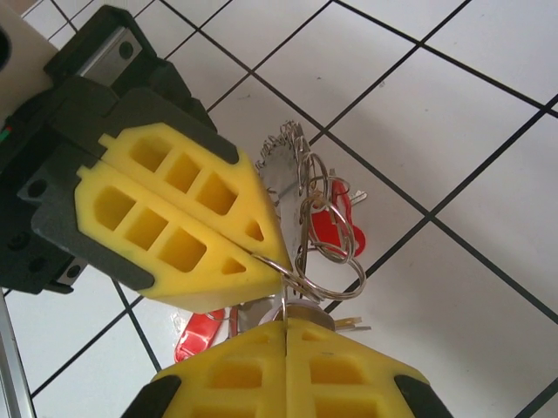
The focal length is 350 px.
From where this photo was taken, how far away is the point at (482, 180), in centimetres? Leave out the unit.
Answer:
21.1
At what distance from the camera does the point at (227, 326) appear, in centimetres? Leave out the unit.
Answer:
22.7
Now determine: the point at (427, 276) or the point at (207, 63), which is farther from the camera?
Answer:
point at (207, 63)
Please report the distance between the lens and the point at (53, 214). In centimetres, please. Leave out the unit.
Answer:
9.4
